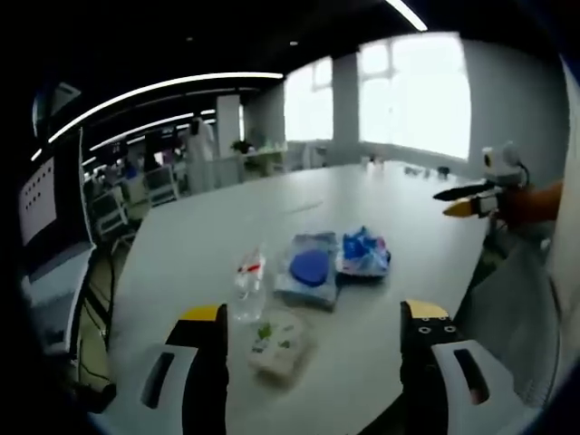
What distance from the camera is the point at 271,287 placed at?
0.34 meters

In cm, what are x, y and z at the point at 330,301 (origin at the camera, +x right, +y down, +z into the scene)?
(3.5, 12.5, 29.2)

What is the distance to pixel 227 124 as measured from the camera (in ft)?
15.76

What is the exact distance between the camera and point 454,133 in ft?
5.34

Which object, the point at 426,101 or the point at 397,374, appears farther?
the point at 426,101

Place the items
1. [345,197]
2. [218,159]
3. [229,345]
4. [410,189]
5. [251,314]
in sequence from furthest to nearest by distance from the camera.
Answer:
[218,159]
[410,189]
[345,197]
[251,314]
[229,345]

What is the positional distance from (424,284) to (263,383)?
0.34 metres

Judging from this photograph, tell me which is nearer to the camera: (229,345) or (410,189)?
(229,345)

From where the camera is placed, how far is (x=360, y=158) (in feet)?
9.66

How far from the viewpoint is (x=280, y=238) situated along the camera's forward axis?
0.51 metres

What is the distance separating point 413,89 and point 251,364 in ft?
9.58

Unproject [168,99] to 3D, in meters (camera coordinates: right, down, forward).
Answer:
(-3.492, -3.086, 3.044)

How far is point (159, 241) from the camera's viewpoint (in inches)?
19.83

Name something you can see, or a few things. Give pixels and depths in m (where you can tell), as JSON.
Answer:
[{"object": "white table", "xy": [227, 227], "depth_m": 0.584}, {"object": "clear plastic bottle", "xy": [246, 285]}, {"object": "blue tissue pack", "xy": [364, 254], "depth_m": 0.350}, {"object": "blue round lid", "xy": [308, 269], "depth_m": 0.376}, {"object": "orange sleeve", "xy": [535, 201]}]

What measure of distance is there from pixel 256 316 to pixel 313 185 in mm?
801

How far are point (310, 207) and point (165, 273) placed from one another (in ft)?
1.73

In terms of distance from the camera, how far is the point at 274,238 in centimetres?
51.3

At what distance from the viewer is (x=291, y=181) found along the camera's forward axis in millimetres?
1082
